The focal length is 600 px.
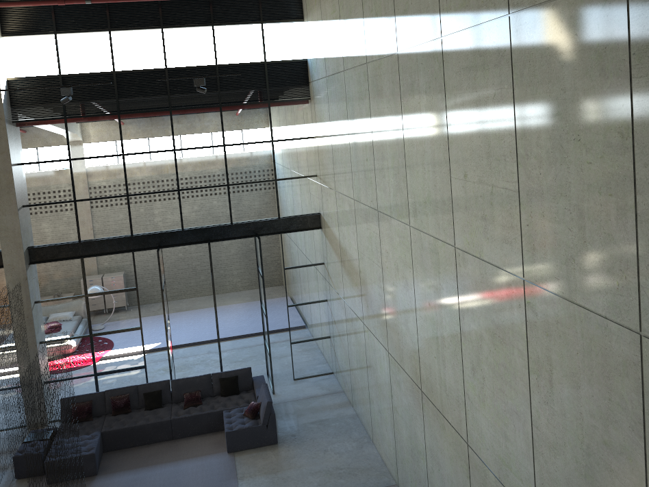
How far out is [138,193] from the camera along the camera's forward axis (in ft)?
42.5

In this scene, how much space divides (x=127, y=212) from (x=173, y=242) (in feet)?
3.88

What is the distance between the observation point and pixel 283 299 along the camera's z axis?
66.7 feet

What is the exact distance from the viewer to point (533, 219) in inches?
199

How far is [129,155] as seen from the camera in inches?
502

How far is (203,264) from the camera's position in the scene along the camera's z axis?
21.5 meters

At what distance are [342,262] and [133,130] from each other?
17.4 ft

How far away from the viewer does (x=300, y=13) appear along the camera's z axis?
1294cm

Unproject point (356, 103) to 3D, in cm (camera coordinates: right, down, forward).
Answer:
(53, -231, 976)

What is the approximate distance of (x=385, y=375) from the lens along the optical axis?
1023 centimetres

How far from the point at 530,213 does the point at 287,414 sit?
915cm

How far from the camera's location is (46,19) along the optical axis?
11.9m

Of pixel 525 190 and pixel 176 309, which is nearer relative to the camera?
pixel 525 190

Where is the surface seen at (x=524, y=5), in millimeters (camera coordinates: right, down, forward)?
(1609, -1907, 4642)

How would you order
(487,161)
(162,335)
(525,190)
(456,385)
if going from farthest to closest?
(162,335)
(456,385)
(487,161)
(525,190)

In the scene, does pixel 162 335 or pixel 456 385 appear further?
pixel 162 335

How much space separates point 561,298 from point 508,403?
1618mm

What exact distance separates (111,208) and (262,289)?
378 cm

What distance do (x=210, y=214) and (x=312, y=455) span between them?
5.35 meters

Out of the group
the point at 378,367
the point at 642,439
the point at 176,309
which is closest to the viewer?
the point at 642,439

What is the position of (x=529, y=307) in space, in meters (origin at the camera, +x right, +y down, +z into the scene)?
(1.78, 0.55, 5.35)

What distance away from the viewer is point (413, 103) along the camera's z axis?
23.9ft

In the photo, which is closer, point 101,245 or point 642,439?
point 642,439
